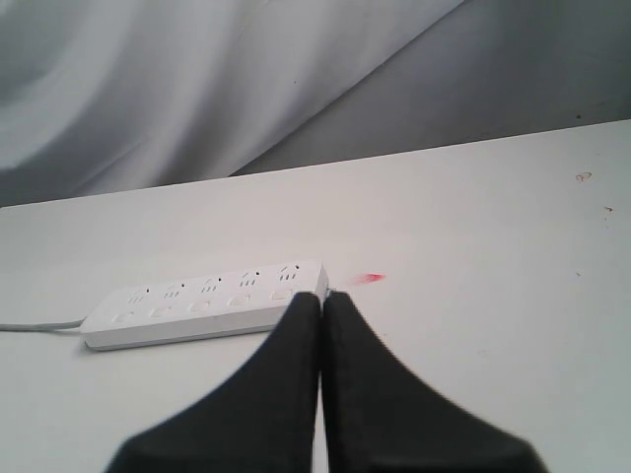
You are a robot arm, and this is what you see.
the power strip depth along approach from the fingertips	29.2 cm.
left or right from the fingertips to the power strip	Left.
